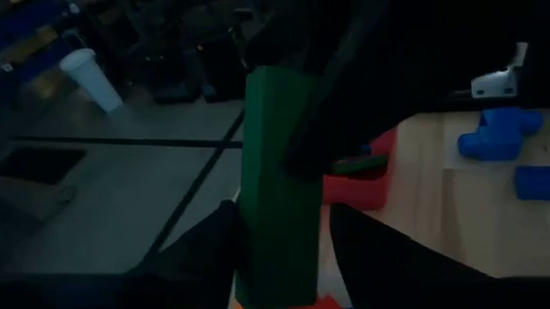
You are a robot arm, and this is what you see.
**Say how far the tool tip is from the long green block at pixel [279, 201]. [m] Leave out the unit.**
0.016

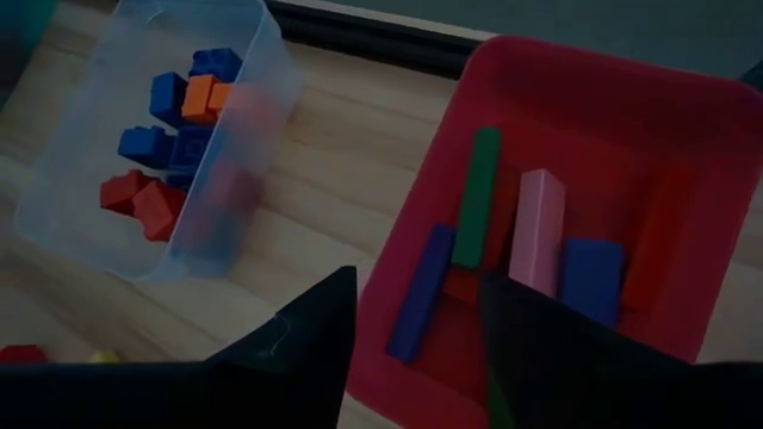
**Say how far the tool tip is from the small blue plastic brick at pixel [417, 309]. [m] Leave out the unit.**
0.098

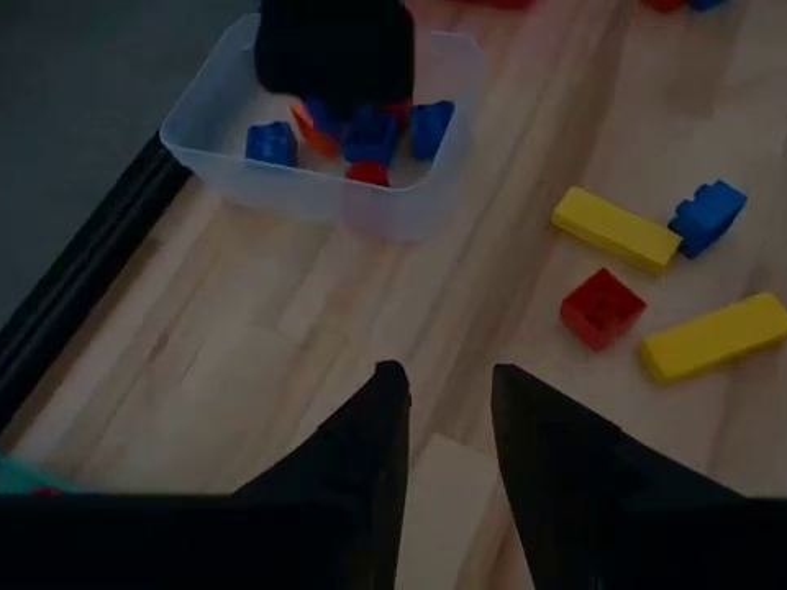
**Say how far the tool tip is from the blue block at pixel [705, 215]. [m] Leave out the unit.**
0.246

